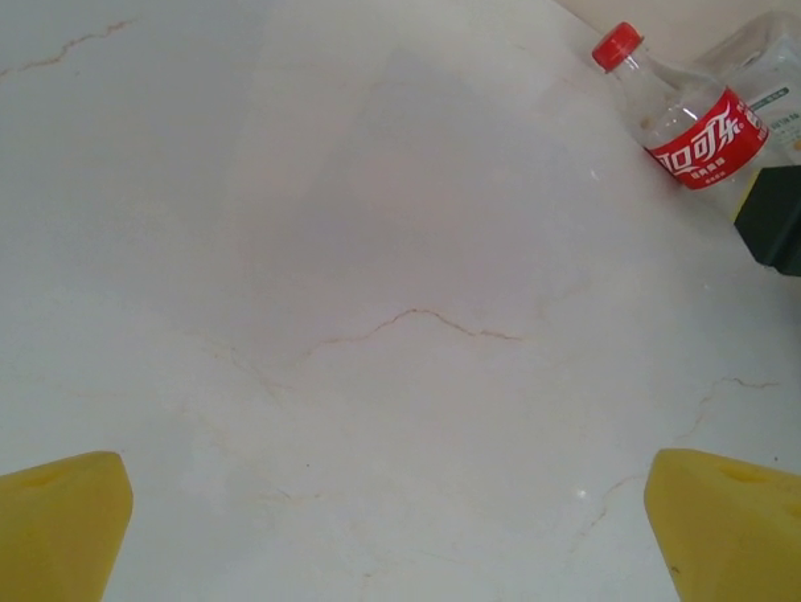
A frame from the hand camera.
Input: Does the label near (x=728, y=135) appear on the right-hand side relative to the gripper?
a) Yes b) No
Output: a)
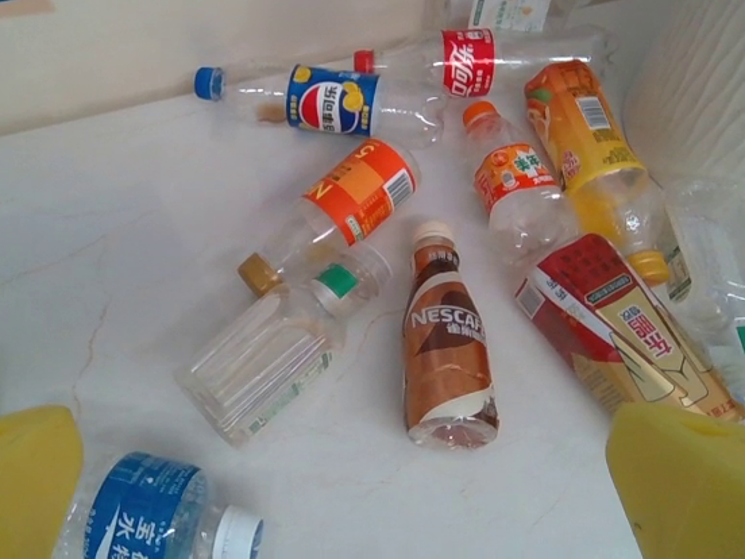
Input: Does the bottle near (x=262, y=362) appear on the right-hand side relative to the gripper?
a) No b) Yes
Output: a)
